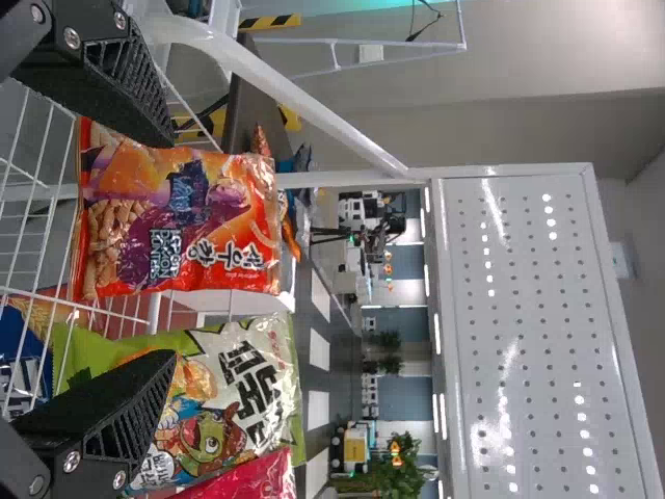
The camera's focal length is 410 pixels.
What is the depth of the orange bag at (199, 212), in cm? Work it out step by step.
Actual span ≈ 21.0 cm
Endpoints: (78, 209), (277, 215)
Span in pixels = sqrt((277 - 78)^2 + (215 - 209)^2) = 199 px
Depth = focal length * actual span / span in pixels = 410 * 21.0 / 199 = 43.3 cm
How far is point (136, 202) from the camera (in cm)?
39.8
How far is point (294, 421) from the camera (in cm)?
45.8
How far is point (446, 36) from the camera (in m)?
1.954
